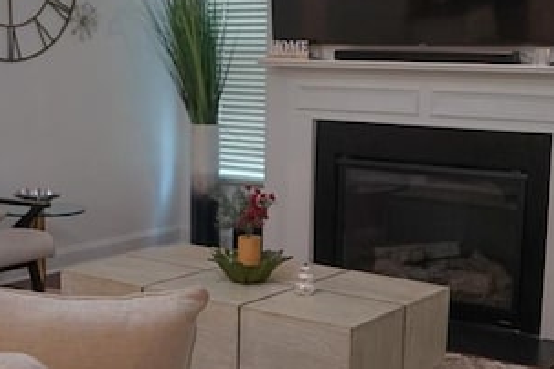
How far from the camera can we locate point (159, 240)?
6333 mm

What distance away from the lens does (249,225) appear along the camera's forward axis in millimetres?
3456

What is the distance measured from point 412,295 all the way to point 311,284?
38cm

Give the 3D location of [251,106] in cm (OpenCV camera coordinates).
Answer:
(-17, -53, 612)

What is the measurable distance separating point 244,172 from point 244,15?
1.07 metres

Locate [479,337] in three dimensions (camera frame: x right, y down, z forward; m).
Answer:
(0.98, 0.74, 4.27)

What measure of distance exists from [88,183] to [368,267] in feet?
6.49

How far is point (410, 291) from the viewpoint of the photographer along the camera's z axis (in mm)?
3389

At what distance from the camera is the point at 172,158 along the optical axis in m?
6.45

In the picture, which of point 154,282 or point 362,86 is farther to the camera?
point 362,86

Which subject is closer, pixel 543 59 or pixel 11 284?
pixel 543 59

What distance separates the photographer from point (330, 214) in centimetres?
494

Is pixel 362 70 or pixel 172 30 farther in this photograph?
pixel 172 30

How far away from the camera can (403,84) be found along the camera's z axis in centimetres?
455

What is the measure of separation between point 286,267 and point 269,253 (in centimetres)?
21

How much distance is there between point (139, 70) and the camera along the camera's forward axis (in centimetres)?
605

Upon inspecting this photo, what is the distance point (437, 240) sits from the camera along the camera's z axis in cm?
465

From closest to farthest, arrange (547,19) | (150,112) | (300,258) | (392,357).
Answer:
(392,357)
(547,19)
(300,258)
(150,112)

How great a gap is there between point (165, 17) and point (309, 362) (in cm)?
358

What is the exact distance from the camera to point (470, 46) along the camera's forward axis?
435 centimetres

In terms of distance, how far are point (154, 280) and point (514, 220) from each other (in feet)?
6.08

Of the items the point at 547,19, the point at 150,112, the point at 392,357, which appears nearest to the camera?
the point at 392,357

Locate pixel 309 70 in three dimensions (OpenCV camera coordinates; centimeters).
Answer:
(18, -62, 489)
